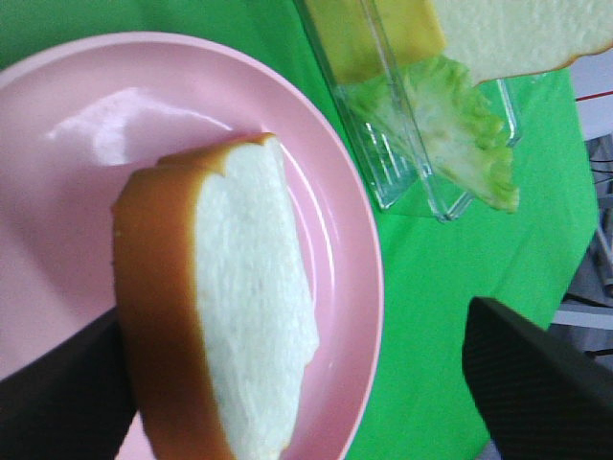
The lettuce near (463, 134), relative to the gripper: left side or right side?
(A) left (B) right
(B)
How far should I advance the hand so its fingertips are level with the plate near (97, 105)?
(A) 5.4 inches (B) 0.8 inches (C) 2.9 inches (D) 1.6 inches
(C)
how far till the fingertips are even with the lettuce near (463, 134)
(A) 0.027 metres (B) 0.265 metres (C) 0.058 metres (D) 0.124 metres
(D)
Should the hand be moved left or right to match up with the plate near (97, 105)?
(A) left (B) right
(A)
